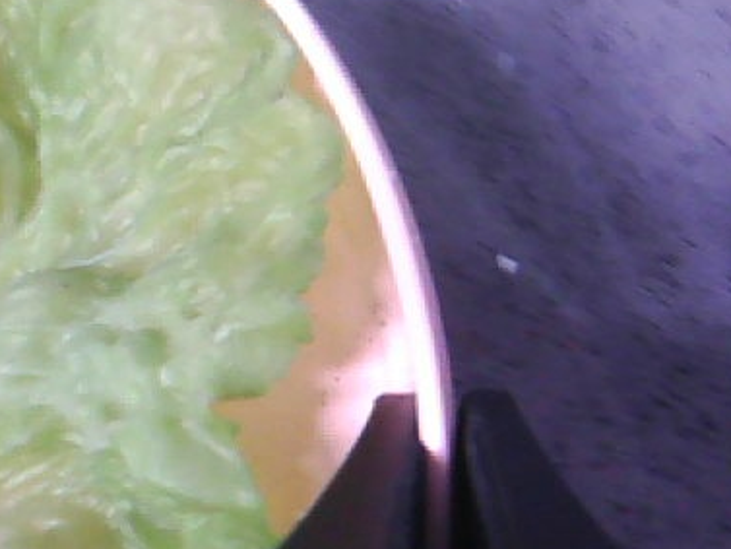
**Find the distance between pixel (x=55, y=148) and the camera. Roughly is fine. Tell me briefly.**
I'd estimate 0.17 m.

**Pixel (x=55, y=148) from pixel (x=270, y=96), distance? Roughly is fine. Tell me briefly.**
Looks like 0.05 m.

**When you look at this picture and think about how far things are from the camera, which would you say is nearer, pixel (x=536, y=348) or pixel (x=270, y=96)? Tell me briefly.**
Pixel (x=270, y=96), it seems.

**Of the two, pixel (x=35, y=484) and pixel (x=582, y=20), which one is farther back? Tell me briefly.**
Probably pixel (x=582, y=20).

**How far is pixel (x=536, y=348) away from pixel (x=582, y=20)? Roughly is fine. Tell me briefly.**
About 0.07 m.

**What's the camera's distance to pixel (x=161, y=247)? Roughly is fine. Tell me briefly.**
About 0.15 m.

